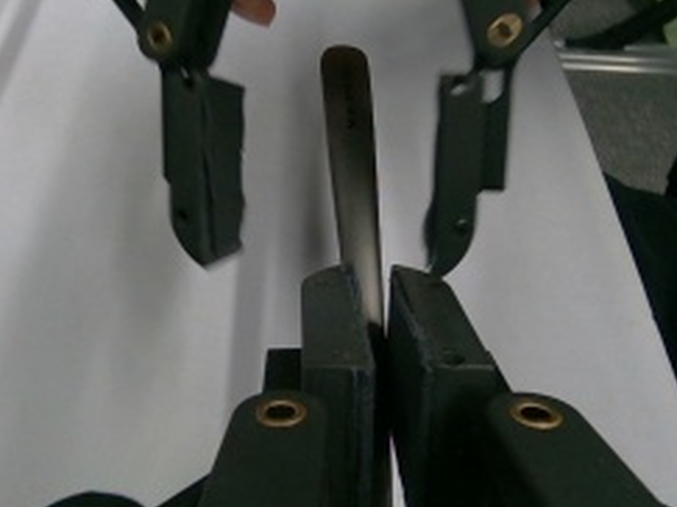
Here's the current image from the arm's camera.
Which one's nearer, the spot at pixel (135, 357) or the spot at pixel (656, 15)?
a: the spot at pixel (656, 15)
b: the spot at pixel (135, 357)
b
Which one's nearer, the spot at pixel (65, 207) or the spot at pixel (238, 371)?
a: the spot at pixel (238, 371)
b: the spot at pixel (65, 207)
a
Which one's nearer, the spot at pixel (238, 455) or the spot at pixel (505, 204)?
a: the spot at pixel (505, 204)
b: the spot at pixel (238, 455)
b
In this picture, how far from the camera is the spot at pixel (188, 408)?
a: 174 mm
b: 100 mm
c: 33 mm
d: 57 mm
a
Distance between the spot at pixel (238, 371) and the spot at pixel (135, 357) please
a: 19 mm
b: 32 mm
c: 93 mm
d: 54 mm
b
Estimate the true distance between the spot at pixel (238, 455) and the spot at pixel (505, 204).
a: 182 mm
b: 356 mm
a
